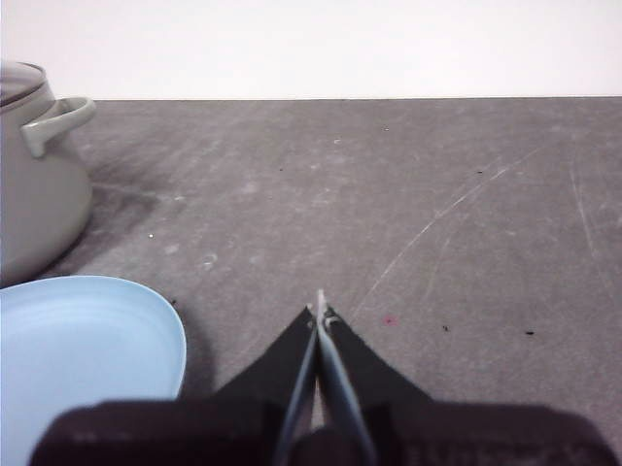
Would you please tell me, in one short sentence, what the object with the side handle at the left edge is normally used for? It is normally used for cooking food.
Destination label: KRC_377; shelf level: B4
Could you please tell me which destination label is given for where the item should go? The label is KRC_377.
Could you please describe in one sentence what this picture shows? A gripper is held over a scuffed grey surface, with a light blue plate and part of a beige-grey pot on the left.
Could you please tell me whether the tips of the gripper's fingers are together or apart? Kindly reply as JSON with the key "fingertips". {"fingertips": "together"}
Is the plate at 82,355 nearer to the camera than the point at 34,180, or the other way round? The plate
